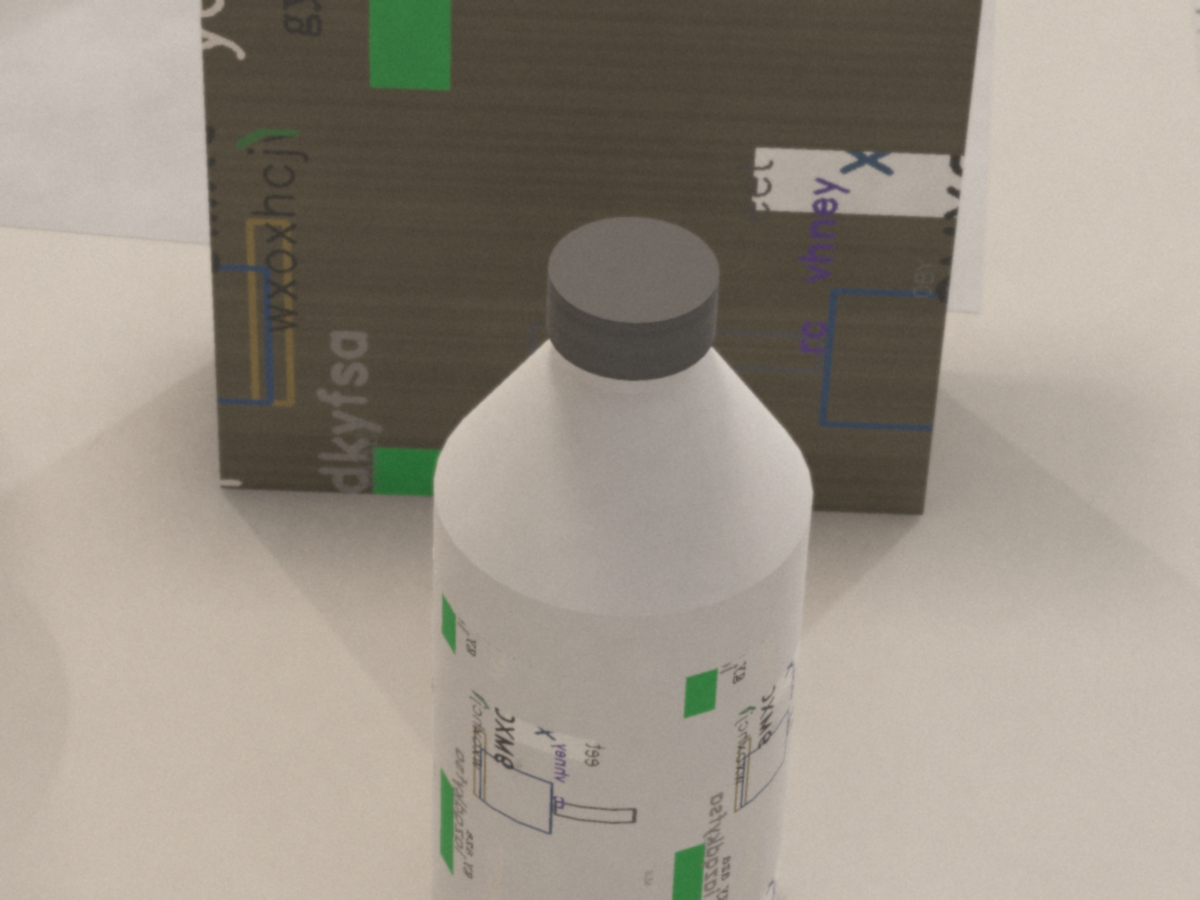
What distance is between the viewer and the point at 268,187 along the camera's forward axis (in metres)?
0.829

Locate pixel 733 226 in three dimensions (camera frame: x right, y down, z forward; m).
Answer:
(0.029, -0.048, 0.833)

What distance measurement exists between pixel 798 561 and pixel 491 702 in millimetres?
62

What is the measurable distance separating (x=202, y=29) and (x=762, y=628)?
0.620ft

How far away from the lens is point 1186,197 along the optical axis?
0.981 m

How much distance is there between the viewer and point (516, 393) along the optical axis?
0.700 metres

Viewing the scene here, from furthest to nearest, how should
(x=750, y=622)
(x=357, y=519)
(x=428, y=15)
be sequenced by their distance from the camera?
(x=357, y=519), (x=428, y=15), (x=750, y=622)

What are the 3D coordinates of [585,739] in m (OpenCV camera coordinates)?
(-0.003, 0.053, 0.710)

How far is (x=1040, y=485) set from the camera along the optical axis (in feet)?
2.940

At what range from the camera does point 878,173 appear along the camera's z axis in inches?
32.41

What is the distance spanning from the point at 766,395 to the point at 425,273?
82 millimetres

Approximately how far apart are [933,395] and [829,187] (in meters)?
0.062

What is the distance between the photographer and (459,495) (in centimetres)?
70.4

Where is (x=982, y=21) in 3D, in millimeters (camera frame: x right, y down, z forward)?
(102, -114, 1037)

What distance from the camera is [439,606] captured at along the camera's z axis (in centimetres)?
72.2

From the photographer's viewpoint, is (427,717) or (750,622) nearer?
(750,622)

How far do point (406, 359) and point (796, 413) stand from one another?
87 mm

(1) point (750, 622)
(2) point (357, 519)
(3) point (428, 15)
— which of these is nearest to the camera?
(1) point (750, 622)

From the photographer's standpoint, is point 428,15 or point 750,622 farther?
point 428,15

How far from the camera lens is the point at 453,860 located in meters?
0.755

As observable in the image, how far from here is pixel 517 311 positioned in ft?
2.788
